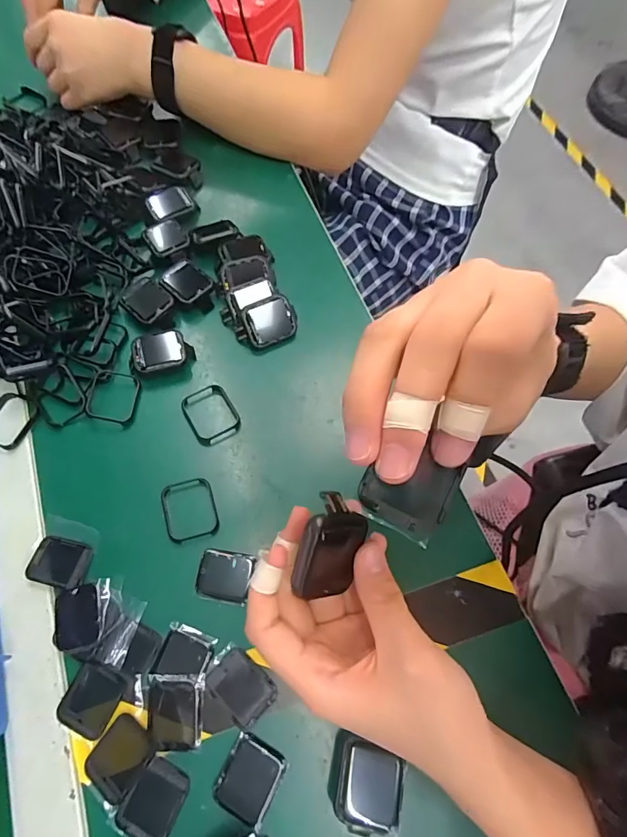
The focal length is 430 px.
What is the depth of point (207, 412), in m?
0.344
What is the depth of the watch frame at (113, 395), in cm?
35.1
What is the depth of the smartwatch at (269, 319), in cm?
36.6
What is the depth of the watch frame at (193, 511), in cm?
31.6
